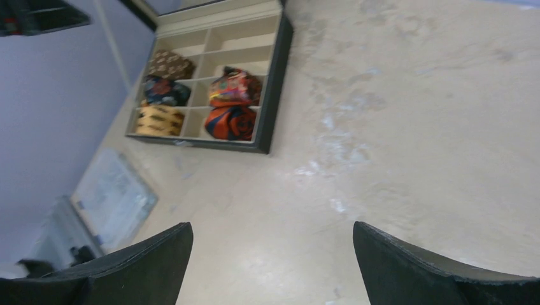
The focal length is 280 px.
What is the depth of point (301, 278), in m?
0.396
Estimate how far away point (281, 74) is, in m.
0.486
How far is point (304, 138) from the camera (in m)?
0.449
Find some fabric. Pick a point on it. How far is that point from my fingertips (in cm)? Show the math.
Where the fingertips would meet: pixel (270, 224), depth ≈ 14.6 cm
Fabric: pixel (171, 67), depth ≈ 56.2 cm
Forward = object depth - fingertip depth = 56.2 - 14.6 = 41.6 cm
Right of the fingertips ≈ -20.8 cm
Down from the fingertips ≈ -21.8 cm
Total distance = √(forward² + right² + down²) = √(41.6² + (-20.8)² + (-21.8)²) = 51.4 cm
